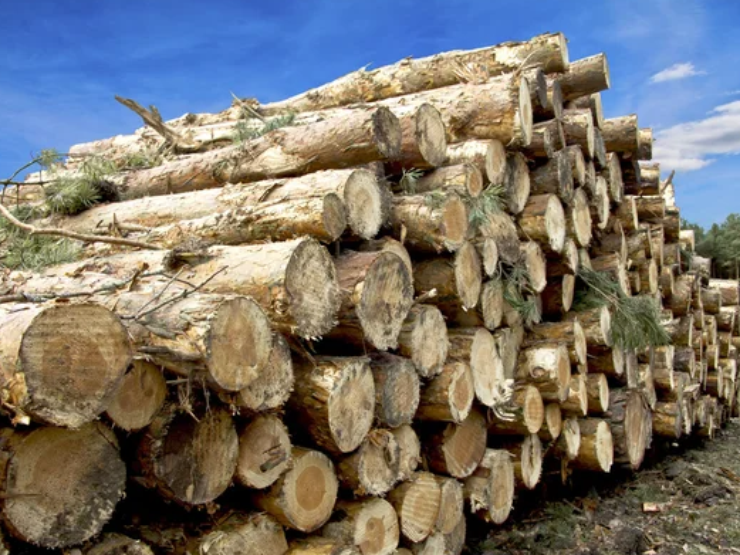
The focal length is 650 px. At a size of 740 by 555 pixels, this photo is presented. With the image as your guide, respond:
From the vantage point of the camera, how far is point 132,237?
394 cm

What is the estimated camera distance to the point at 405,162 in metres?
3.97

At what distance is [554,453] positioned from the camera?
4.97 meters

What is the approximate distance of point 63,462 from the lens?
82.6 inches

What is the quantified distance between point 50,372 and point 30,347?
0.30 ft

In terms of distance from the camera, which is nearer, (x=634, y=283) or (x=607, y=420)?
(x=607, y=420)

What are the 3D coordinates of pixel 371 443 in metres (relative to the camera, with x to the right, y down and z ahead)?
(0.01, 0.80, 3.13)

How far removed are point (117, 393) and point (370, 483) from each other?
4.44ft

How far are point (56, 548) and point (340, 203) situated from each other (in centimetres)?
181

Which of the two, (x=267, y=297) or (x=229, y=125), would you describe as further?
(x=229, y=125)

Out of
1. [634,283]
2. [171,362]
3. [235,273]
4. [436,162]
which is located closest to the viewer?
[171,362]

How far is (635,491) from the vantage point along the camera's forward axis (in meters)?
5.68

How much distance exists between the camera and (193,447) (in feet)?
8.14

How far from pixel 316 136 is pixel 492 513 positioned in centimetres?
255

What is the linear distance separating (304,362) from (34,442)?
3.86 ft

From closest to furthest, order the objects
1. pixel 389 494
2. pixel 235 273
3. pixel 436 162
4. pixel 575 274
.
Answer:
pixel 235 273 < pixel 389 494 < pixel 436 162 < pixel 575 274

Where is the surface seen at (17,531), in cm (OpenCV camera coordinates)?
(-107, 77, 200)

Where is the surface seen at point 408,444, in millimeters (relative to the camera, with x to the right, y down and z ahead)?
(203, 884, 3433)

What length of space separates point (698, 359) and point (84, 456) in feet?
25.6

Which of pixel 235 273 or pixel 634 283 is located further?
pixel 634 283

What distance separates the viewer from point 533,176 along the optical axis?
4.98 metres

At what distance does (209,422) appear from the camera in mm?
2512

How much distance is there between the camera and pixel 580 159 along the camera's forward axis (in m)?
5.39
